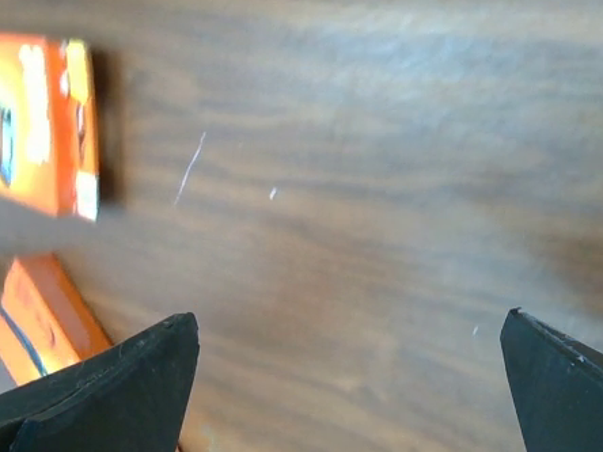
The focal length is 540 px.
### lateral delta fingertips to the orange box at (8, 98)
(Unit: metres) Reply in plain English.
The lateral shift required before the jaws line up with the orange box at (8, 98) is 0.21m left.

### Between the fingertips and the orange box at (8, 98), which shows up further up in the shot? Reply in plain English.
In the shot, the orange box at (8, 98) appears further up.

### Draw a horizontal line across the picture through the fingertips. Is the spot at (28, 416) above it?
No.

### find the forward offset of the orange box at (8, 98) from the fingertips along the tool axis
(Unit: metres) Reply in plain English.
Counting only the direction the gripper points, the orange box at (8, 98) is ahead of the jaw tips by 0.20m.

